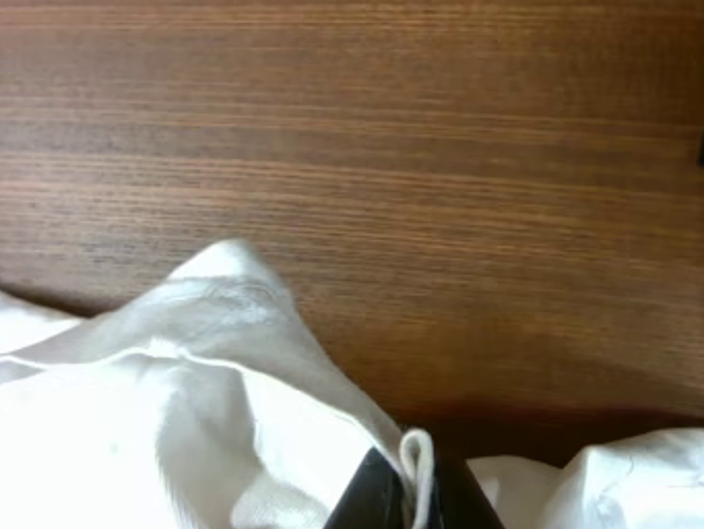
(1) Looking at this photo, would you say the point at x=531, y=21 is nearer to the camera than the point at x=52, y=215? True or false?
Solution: True.
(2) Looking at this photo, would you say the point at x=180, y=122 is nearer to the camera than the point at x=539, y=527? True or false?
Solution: False.
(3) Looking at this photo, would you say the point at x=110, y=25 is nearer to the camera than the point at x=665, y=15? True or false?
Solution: False.
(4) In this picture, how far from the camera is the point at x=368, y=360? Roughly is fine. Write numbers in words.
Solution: Ten inches.
